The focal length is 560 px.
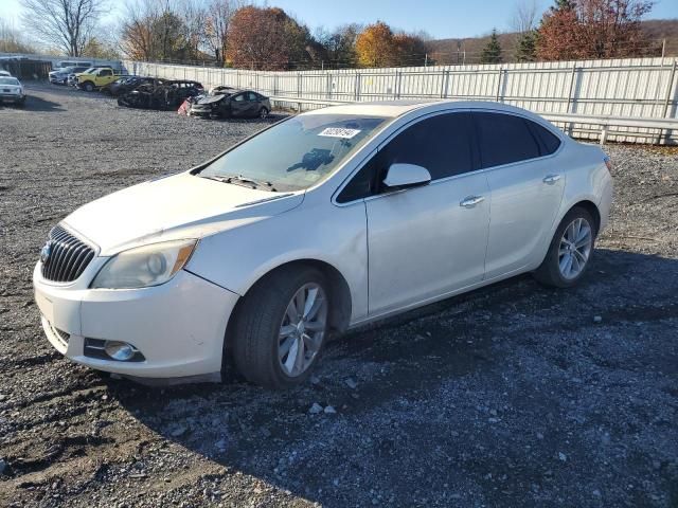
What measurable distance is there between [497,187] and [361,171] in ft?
4.17

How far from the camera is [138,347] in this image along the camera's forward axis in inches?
117

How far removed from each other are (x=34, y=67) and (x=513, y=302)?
68.0 m

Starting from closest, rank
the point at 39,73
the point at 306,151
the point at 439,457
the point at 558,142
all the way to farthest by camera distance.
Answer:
the point at 439,457, the point at 306,151, the point at 558,142, the point at 39,73

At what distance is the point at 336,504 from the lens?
2.55 meters

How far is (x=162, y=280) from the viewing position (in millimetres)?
2914

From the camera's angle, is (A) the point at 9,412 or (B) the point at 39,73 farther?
(B) the point at 39,73

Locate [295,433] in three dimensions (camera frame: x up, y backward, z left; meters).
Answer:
(-0.97, -3.04, 0.24)

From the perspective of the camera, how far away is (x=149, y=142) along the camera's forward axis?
1692 cm

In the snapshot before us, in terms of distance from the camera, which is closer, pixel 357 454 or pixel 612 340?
pixel 357 454

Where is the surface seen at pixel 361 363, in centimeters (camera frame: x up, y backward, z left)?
(-74, -380, -15)

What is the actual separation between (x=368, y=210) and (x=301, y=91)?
3280 centimetres

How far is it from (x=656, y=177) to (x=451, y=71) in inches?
569

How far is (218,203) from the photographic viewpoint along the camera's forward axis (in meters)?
3.41

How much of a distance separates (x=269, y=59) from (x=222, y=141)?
157 feet

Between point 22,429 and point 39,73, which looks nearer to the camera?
point 22,429

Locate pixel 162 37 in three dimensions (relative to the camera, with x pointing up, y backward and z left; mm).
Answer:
(28799, -74875, 23447)

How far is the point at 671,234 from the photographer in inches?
283

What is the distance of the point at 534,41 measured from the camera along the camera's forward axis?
43.6 metres

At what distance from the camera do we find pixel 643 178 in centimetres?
1071

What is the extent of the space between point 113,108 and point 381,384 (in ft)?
99.4

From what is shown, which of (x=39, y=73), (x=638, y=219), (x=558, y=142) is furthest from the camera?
(x=39, y=73)

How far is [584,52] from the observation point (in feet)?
118
